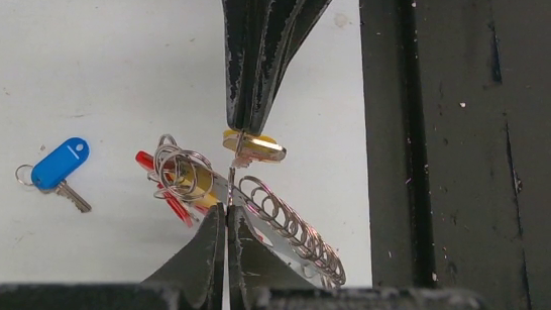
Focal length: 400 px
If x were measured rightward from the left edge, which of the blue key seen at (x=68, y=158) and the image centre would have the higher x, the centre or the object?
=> the centre
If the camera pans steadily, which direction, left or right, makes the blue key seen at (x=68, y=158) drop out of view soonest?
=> right
